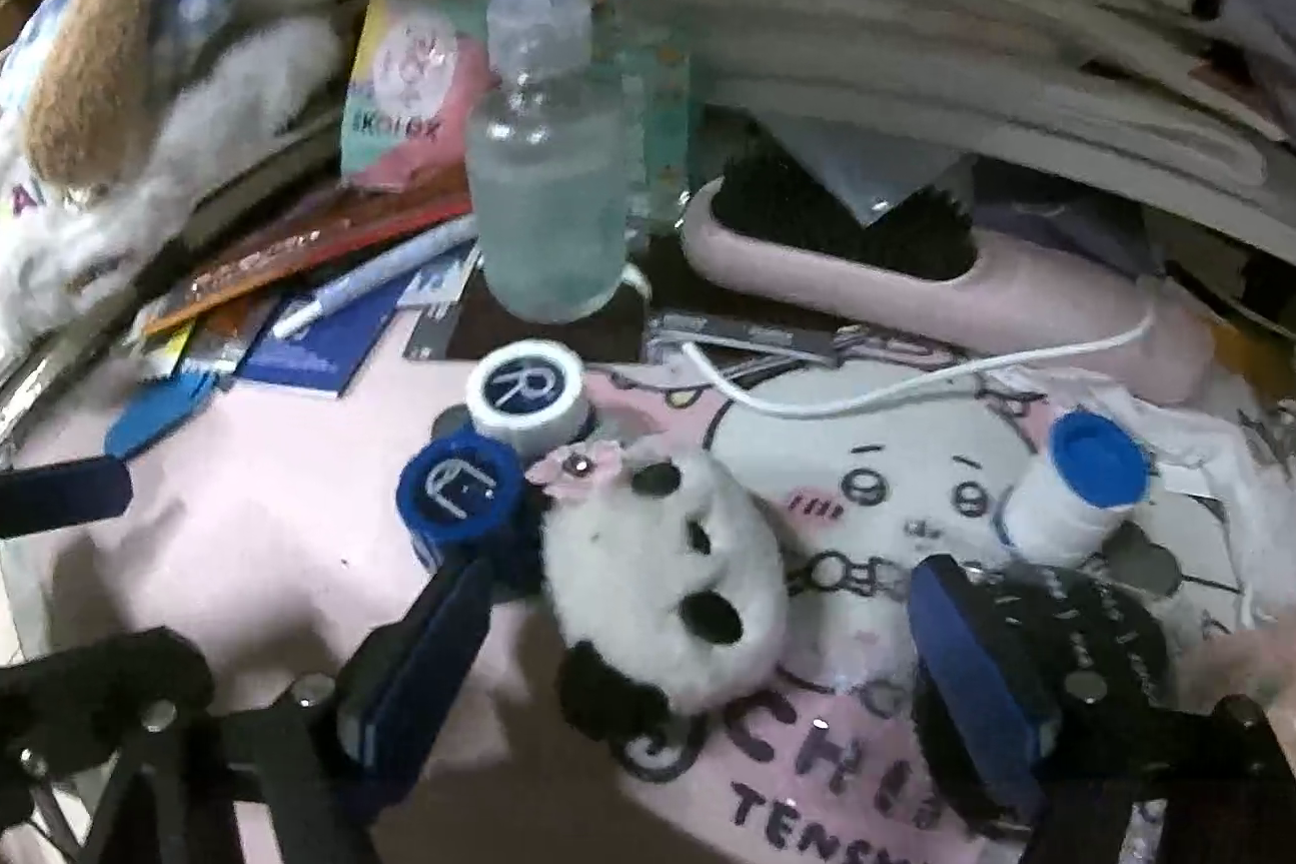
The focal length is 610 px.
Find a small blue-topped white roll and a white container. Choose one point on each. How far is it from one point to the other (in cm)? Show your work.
Small blue-topped white roll: pixel (526, 400), depth ≈ 14.0 cm
White container: pixel (1088, 478), depth ≈ 11.8 cm
Difference across the image ≈ 13.0 cm
Depth difference = 14.0 - 11.8 = 2.2 cm
Straight-line distance = √(difference across the image² + depth difference²) = √(13.0² + 2.2²) = 13.2 cm
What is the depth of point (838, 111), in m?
0.187
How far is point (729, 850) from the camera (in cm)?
9.5
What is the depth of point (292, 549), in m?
0.133
